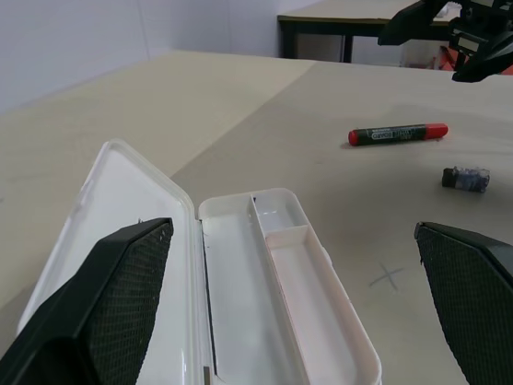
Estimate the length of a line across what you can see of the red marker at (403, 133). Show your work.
Actual size ≈ 12.9 cm
Endpoints: (348, 138), (447, 130)
Size in the image = √((447 - 348)² + (138 - 130)²) = 99 px
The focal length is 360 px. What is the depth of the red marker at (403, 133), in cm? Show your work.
Depth = focal length × actual size / size in the image = 360 × 12.9 / 99 = 46.9 cm
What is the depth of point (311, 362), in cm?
22.2
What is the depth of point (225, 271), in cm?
27.3
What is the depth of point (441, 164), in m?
0.416
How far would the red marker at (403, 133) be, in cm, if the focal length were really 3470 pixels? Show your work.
Depth = focal length × actual size / size in the image = 3470 × 12.9 / 99 = 452.2 cm
